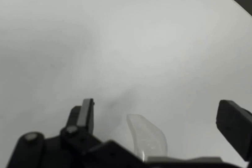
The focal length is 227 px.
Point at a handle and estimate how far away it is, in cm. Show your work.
Pixel: (151, 140)
Edge pixels: (132, 139), (162, 131)
Apparent size = √((162 − 132)² + (139 − 131)²) = 31 px
Physical size ≈ 3.8 cm
Depth = focal length × physical size ÷ apparent size = 227 × 3.8 ÷ 31 = 27.8 cm
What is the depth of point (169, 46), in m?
0.283
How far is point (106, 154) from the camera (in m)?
0.090
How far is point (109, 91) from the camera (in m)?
0.271
